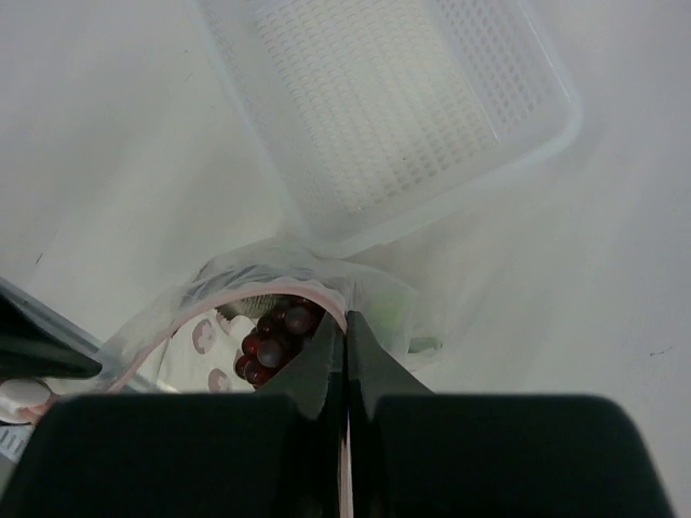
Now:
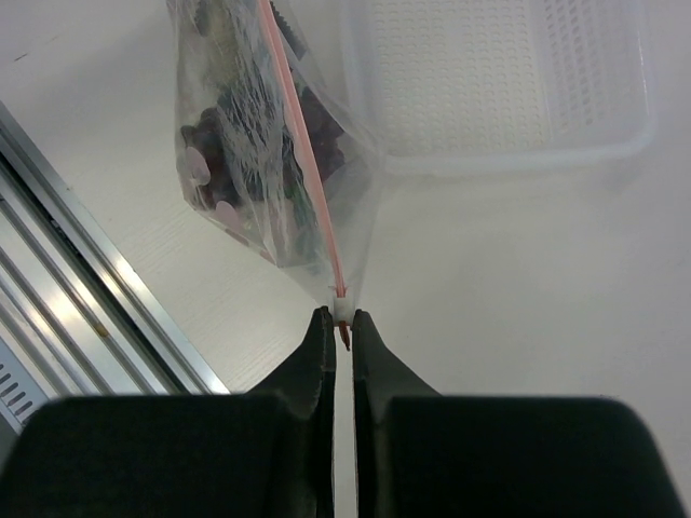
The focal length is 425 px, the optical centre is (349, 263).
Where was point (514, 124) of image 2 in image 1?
[457, 137]
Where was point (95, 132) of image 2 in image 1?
[107, 293]
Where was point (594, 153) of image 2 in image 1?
[528, 158]
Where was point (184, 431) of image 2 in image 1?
on the gripper
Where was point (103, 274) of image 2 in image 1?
hidden
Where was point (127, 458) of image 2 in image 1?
on the gripper
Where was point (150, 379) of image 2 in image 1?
hidden
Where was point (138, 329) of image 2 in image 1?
hidden
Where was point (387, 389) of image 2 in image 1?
on the gripper
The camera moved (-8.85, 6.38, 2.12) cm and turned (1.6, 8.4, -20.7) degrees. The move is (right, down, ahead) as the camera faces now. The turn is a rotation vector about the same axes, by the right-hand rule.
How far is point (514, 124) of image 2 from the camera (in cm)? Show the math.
Match in image 1: (457, 137)
Lens distortion: small
Corrected for the turn = (457, 137) rotated by (-1.6, -8.4, 20.7) degrees = (427, 187)
Disparity in x = 427 − 514 = -87 px
Pixels from centre = 427 − 349 = 78 px
Depth = (focal length × move right − pixels from centre × move ahead) ÷ disparity = (425 × (-8.85) − 78 × 2.12) ÷ (-87) = (-3761.25 − 165.36) ÷ (-87) = -3926.61 ÷ (-87) = 45.1 cm
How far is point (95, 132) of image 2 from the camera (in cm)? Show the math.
Match in image 1: (107, 293)
Lens distortion: small
Corrected for the turn = (107, 293) rotated by (-1.6, -8.4, 20.7) degrees = (21, 200)
Disparity in x = 21 − 95 = -74 px
Pixels from centre = 21 − 349 = -328 px
Depth = (focal length × move right − pixels from centre × move ahead) ÷ disparity = (425 × (-8.85) − (-328) × 2.12) ÷ (-74) = (-3761.25 − (-695.36)) ÷ (-74) = -3065.89 ÷ (-74) = 41.4 cm
